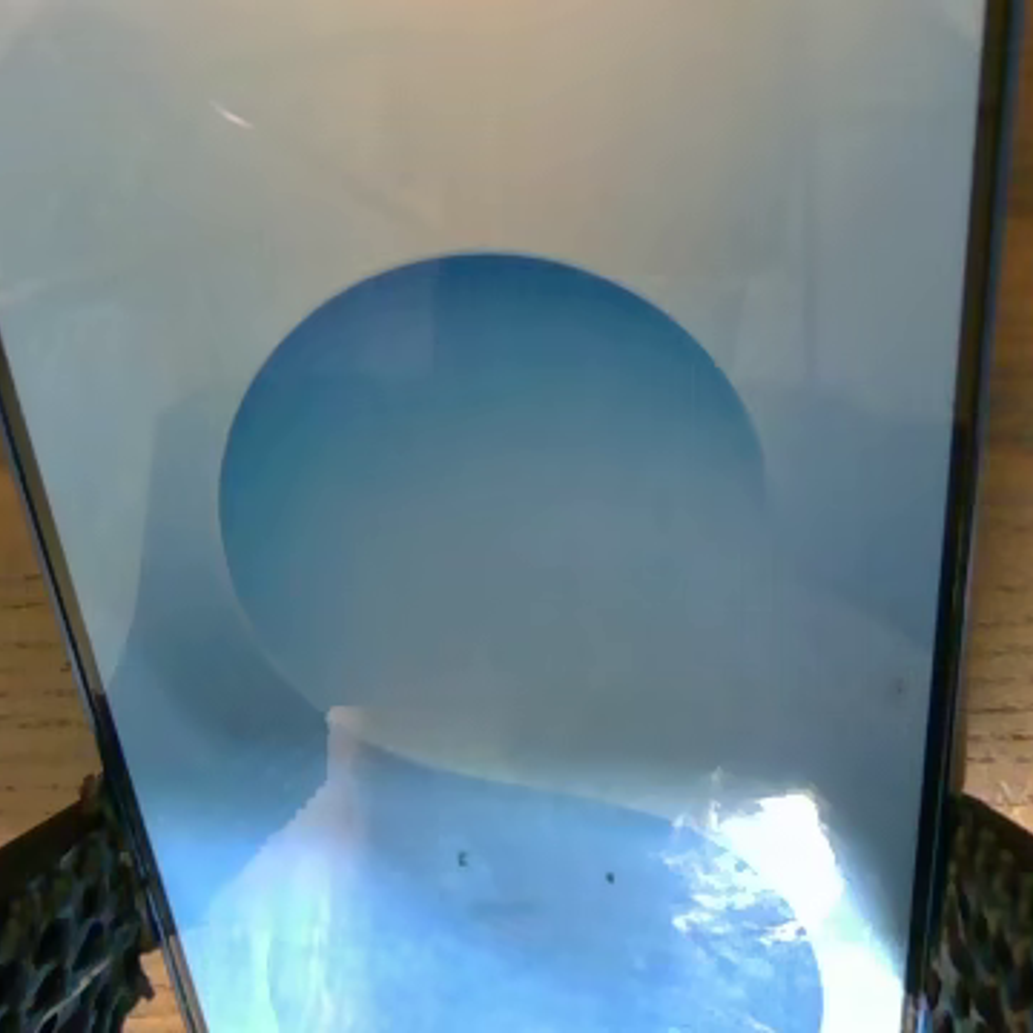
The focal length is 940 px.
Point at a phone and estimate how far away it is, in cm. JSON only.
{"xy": [477, 291], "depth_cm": 7.5}
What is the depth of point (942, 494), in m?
0.082
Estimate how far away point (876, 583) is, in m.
0.084
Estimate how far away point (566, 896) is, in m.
0.095
